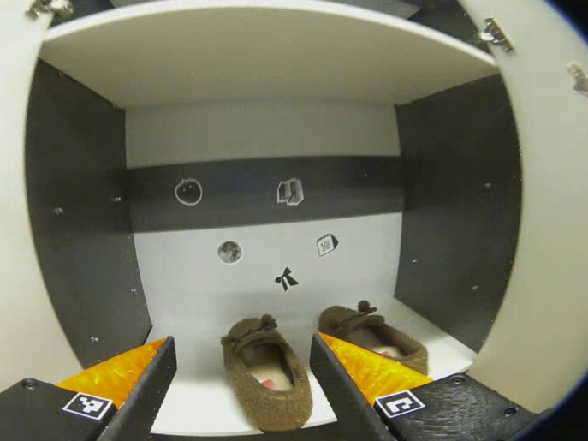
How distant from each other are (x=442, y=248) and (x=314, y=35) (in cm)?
38.5

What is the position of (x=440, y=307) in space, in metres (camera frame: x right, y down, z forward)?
(0.256, 0.163, 0.398)

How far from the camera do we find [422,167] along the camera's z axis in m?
0.44

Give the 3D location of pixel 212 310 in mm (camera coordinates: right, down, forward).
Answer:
(-139, 182, 445)

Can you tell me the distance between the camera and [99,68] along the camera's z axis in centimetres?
19.1

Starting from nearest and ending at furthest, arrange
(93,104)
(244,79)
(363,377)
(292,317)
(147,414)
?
1. (147,414)
2. (363,377)
3. (93,104)
4. (244,79)
5. (292,317)

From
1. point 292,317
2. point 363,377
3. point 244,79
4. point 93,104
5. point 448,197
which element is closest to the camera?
point 363,377

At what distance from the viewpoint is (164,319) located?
1.395 feet

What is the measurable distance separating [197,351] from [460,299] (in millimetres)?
420

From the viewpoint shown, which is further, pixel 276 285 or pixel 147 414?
pixel 276 285

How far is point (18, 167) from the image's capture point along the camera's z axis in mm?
108

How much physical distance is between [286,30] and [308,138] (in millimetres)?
257

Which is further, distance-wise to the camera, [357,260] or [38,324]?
[357,260]

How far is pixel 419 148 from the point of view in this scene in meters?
0.44

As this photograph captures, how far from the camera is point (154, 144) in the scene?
380 millimetres

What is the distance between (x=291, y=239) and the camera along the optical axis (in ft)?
1.51

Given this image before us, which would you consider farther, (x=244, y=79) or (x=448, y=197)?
(x=448, y=197)

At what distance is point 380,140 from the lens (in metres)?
0.48

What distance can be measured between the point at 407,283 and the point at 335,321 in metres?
0.21

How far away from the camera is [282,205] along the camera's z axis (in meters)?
0.45

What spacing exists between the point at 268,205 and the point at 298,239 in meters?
0.08

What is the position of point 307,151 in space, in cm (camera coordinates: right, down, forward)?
(2.6, -13.2, 44.9)

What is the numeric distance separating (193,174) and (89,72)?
0.796ft
